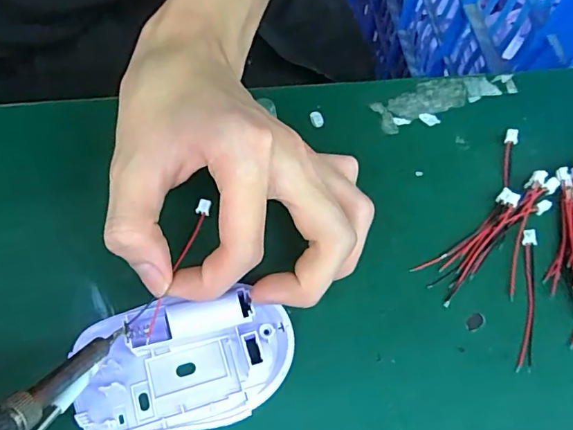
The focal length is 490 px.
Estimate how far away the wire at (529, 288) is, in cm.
23.4
